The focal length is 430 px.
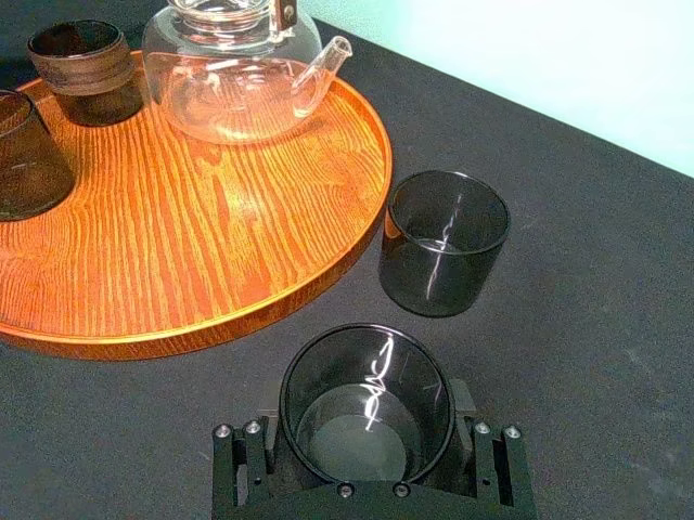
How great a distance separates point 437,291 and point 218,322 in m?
0.117

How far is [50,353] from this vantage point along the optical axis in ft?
0.729

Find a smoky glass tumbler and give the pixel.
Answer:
(369, 379)

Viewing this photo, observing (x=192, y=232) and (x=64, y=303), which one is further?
(x=192, y=232)

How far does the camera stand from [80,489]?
0.611 feet

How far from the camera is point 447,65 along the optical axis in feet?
1.477

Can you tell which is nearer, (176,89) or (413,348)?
(413,348)

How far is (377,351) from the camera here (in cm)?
18.8

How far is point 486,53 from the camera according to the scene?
41.3 centimetres

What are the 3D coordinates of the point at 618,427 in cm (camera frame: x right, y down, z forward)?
(13.5, 8.1, 21.2)

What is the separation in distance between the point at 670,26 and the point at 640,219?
0.465ft

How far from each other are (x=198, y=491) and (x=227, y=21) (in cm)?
28.8

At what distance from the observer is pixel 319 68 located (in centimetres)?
30.0

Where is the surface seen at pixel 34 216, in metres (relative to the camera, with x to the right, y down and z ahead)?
(-0.213, -0.034, 0.285)

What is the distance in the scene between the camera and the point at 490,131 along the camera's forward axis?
0.378 metres

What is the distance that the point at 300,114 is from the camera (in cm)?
32.8

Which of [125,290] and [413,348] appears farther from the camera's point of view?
[125,290]

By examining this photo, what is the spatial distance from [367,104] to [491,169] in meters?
0.121
